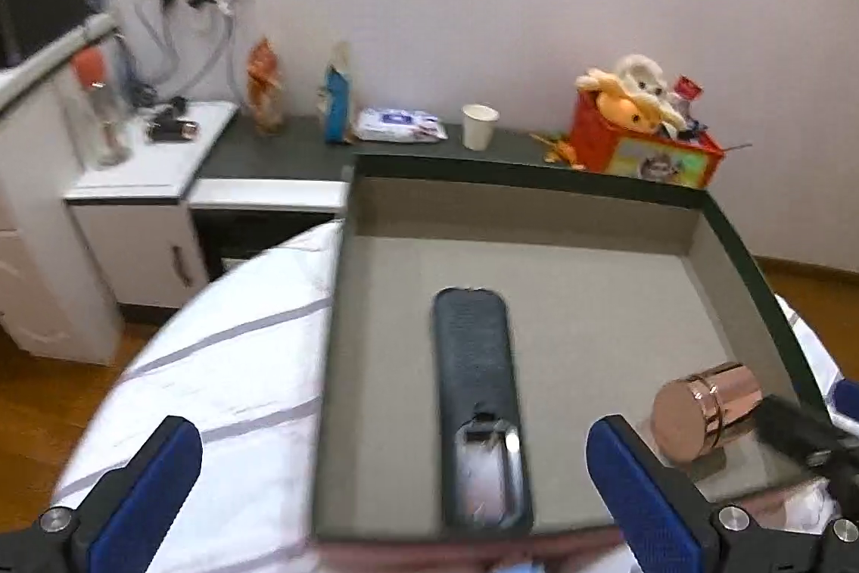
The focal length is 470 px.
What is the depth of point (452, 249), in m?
0.320
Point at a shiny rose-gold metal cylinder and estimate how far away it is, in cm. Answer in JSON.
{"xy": [708, 411], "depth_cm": 18.5}
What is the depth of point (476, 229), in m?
0.331
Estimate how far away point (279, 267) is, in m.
0.306
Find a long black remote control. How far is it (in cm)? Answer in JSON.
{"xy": [480, 407], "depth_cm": 22.1}
